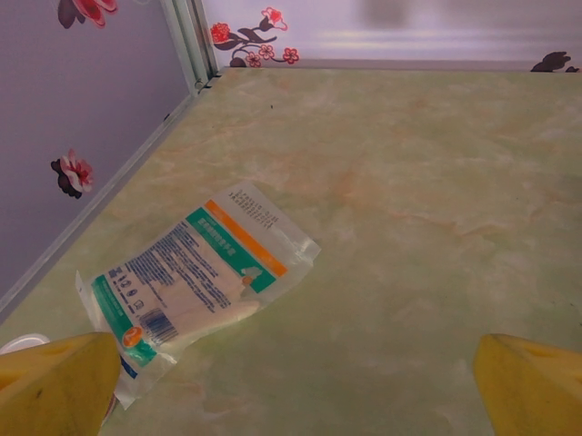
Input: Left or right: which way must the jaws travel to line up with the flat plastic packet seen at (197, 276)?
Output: left
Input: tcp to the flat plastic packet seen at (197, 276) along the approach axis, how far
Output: 9.2 cm
